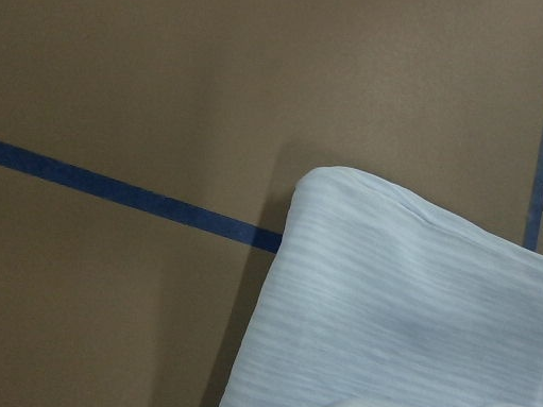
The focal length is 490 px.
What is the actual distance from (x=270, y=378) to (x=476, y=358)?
0.383 feet

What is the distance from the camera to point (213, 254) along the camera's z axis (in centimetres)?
23.6

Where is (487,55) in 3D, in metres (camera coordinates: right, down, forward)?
(0.128, -0.087, 0.288)

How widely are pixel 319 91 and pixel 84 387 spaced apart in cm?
17.9

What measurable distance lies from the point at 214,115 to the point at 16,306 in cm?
12.2

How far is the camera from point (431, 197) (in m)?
0.268

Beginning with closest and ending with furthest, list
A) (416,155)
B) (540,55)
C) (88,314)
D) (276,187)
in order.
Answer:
(88,314) → (276,187) → (416,155) → (540,55)

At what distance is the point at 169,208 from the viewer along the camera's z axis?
23.3 cm

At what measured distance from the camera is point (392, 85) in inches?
10.62

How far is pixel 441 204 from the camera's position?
0.884 ft

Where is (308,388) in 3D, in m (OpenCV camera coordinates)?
(0.017, 0.087, 0.232)

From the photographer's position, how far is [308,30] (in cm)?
26.1

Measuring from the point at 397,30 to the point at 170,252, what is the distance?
0.174m

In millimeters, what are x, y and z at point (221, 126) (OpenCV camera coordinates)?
(-25, -38, 243)

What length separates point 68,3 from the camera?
0.757 ft

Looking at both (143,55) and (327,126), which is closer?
(143,55)

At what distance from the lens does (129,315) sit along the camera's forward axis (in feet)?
0.736

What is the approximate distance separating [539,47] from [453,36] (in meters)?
0.061

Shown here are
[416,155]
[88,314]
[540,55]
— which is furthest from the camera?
[540,55]

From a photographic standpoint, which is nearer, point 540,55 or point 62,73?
point 62,73

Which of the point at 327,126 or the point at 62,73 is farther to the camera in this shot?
the point at 327,126

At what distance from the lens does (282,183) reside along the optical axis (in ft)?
0.814

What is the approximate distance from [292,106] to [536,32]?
0.168 m
